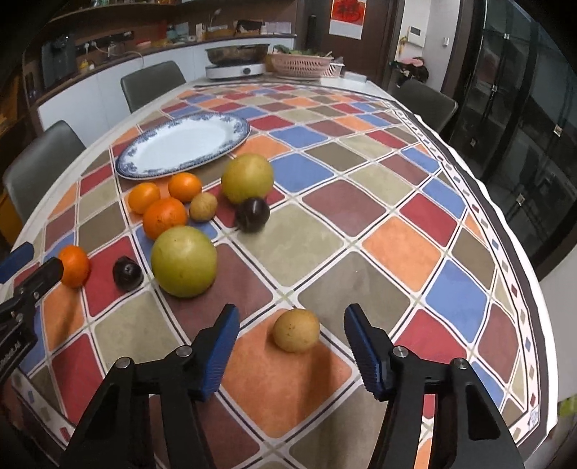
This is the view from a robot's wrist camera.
- depth offset pixel (274, 282) relative to the small brown kiwi-like fruit at (296, 329) (cm): 4.4
- pixel (316, 127) depth (from camera) (cm): 34.7
- direct distance the small brown kiwi-like fruit at (296, 329)–pixel (274, 282) (cm): 5.1
